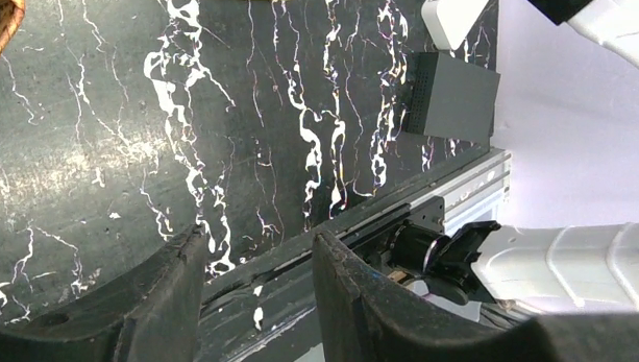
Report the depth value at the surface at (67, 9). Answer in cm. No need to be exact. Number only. 29
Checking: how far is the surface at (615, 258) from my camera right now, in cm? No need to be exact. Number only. 38
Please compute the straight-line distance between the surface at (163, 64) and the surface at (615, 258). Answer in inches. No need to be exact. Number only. 15
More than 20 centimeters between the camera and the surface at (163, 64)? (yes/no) Yes
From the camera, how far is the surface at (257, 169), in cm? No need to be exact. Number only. 44
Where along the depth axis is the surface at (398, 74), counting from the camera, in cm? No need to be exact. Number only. 56
